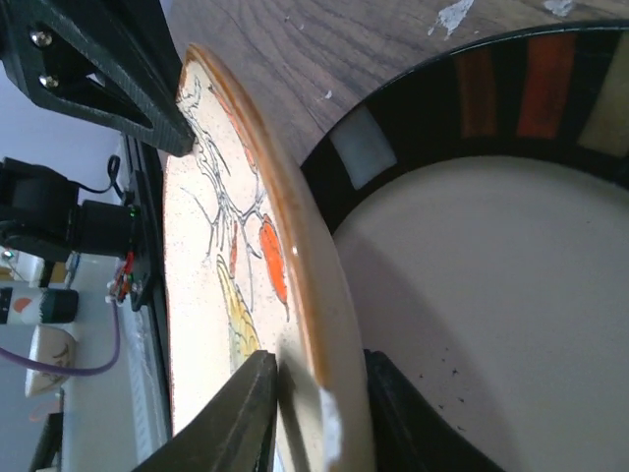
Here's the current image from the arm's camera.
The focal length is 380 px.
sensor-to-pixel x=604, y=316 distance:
3.8 in
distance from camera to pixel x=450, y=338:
5.0 in
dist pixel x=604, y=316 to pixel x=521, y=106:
2.4 in
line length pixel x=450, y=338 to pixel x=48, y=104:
7.4 in
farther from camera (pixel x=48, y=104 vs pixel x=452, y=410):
Pixel x=48, y=104
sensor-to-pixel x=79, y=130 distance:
26.0 in
